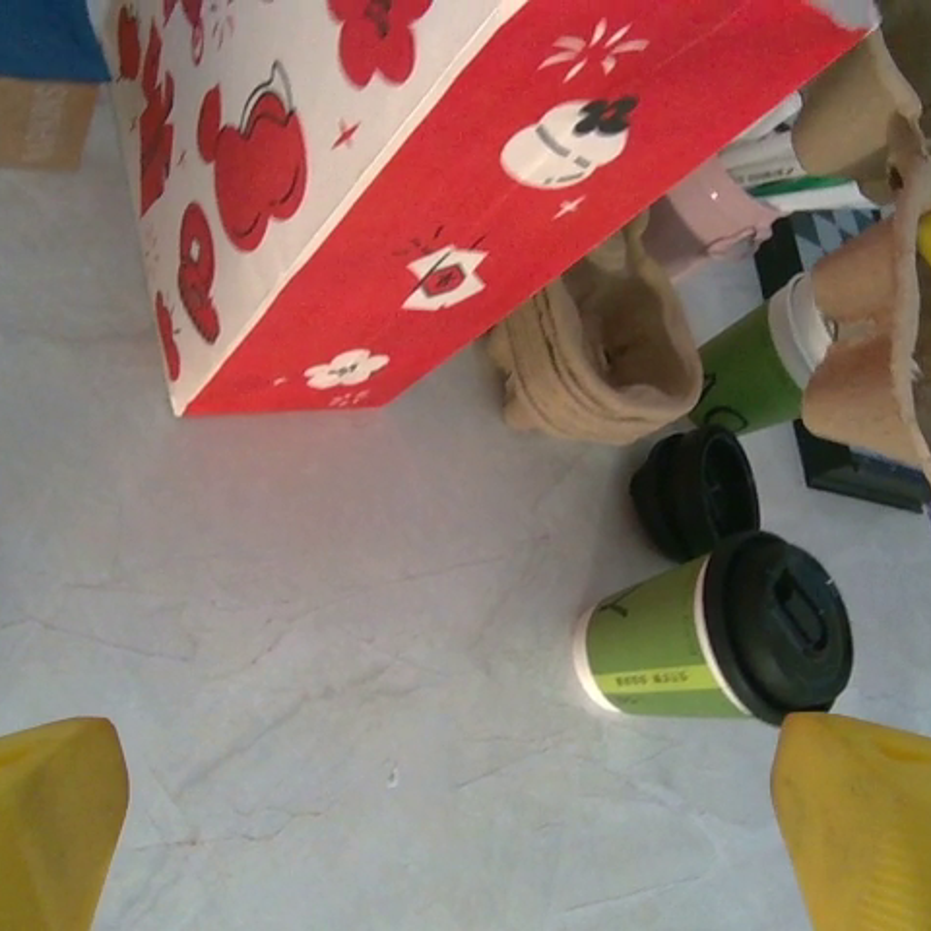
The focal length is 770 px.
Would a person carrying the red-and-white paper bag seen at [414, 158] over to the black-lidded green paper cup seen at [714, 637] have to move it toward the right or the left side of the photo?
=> right
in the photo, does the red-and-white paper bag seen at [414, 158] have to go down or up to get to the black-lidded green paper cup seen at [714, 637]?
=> down
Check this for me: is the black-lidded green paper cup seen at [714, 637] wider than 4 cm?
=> yes
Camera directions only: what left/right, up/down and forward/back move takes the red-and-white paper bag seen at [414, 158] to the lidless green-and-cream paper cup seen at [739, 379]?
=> 19.8 cm right, 2.5 cm down and 28.5 cm forward
